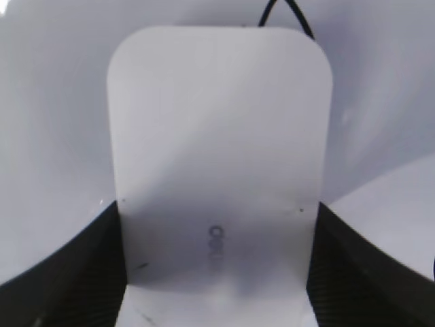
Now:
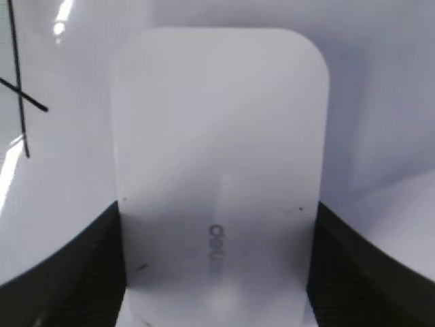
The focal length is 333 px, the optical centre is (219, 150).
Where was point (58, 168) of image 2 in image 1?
out of view
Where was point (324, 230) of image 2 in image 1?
on the gripper
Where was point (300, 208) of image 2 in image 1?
moved
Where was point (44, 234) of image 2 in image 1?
out of view
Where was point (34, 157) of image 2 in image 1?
out of view
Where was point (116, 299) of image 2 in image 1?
on the gripper
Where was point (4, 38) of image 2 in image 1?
out of view
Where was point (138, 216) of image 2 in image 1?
moved
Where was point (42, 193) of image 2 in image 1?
out of view
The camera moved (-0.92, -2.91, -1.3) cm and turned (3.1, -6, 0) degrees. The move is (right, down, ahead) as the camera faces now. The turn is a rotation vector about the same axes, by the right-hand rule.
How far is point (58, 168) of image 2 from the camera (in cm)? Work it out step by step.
Match in image 1: out of view, so can't triangulate
Estimated depth ≈ 14.7 cm
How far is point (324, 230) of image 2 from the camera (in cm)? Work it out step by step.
Match in image 1: it moves with the camera, so can't triangulate
Estimated depth ≈ 9.5 cm
